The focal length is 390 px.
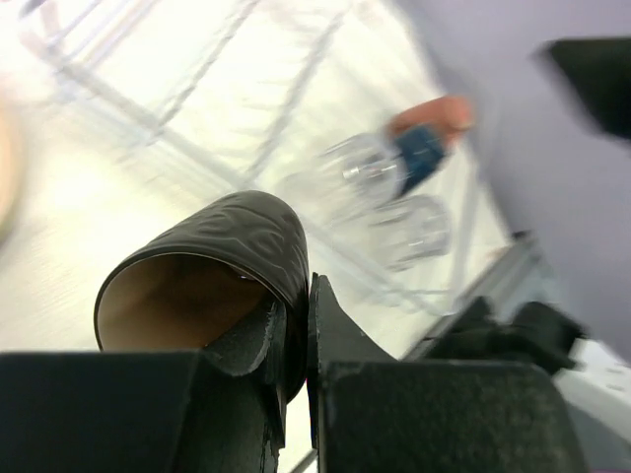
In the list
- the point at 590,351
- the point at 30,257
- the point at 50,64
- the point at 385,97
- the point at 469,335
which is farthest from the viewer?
the point at 385,97

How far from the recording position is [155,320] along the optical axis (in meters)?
0.144

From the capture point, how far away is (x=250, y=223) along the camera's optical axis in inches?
5.38

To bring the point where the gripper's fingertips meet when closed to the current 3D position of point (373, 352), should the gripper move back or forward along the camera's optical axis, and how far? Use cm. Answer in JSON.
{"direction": "back", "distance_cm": 7.0}

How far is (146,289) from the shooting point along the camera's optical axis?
0.139m

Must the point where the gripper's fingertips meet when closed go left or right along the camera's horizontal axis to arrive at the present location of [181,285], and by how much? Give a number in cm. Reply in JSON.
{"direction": "left", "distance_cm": 5.0}

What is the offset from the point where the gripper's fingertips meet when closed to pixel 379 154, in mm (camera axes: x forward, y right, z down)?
(216, 62, -105)

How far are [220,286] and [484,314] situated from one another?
48.8 cm

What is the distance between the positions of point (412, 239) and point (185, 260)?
0.837 feet

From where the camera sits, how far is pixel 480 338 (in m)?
0.461

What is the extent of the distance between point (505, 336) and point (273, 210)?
1.174 feet

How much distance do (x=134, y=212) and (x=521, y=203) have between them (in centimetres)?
62.2

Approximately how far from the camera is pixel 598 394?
1.229 feet

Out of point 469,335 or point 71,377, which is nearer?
point 71,377

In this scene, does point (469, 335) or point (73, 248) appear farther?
point (469, 335)

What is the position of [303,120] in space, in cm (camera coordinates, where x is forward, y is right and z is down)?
(46.3, -2.2, -14.3)

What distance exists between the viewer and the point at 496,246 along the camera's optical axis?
639 millimetres

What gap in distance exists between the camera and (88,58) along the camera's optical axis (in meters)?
0.342

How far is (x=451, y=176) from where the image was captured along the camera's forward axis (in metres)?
0.609

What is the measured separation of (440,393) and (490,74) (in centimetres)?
70.7

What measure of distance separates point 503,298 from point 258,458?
618mm

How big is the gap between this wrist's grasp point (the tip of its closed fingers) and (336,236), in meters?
0.308

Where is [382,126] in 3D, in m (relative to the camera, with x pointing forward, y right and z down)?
(0.541, 0.085, -0.159)

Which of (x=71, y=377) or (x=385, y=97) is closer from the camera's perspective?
(x=71, y=377)

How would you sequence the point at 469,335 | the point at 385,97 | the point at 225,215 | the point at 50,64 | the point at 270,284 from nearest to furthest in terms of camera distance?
the point at 270,284, the point at 225,215, the point at 50,64, the point at 469,335, the point at 385,97

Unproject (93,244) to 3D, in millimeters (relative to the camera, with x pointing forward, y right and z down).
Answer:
(313, -188, 4)

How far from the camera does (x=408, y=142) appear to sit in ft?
1.460
